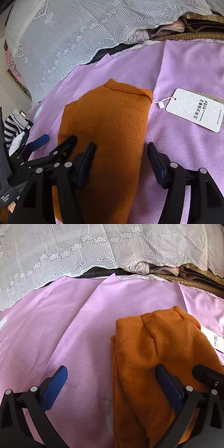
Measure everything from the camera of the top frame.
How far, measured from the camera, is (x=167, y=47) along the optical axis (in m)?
0.199

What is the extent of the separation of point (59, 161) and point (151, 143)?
0.110 metres

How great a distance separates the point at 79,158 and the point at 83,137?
0.159 feet

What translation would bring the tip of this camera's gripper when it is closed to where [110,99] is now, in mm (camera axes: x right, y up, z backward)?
(-16, 59, -12)

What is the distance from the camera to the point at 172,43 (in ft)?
0.662

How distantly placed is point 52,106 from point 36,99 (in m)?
0.649

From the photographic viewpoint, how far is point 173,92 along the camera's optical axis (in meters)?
0.146

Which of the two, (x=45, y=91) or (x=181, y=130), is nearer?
(x=181, y=130)

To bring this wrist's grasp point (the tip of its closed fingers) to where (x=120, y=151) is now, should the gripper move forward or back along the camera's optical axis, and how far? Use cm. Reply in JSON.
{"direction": "back", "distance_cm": 2.8}

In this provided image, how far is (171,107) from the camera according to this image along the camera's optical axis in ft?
0.444

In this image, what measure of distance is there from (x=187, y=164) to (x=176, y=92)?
109 mm

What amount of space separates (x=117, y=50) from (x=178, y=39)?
0.936 ft

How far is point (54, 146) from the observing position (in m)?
0.215

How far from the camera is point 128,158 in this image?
0.310ft

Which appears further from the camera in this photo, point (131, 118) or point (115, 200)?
point (131, 118)

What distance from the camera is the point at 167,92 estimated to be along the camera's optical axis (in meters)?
0.151

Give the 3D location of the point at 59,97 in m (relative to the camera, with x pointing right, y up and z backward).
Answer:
(-0.227, 0.066, -0.422)

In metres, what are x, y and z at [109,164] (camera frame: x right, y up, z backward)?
(-0.003, -0.050, -0.092)

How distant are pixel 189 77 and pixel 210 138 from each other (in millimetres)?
117

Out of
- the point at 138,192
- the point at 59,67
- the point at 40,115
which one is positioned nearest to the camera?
the point at 138,192

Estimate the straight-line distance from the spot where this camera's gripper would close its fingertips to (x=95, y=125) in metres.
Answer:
0.042

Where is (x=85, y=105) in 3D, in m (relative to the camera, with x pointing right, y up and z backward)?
(-0.039, 0.009, -0.152)

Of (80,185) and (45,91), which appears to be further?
(45,91)

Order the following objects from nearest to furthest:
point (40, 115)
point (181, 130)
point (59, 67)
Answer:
point (181, 130)
point (40, 115)
point (59, 67)

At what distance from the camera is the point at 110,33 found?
0.400 metres

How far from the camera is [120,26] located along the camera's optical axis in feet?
1.141

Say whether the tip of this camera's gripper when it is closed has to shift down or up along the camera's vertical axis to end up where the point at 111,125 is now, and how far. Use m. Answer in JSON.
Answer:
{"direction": "up", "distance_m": 0.028}
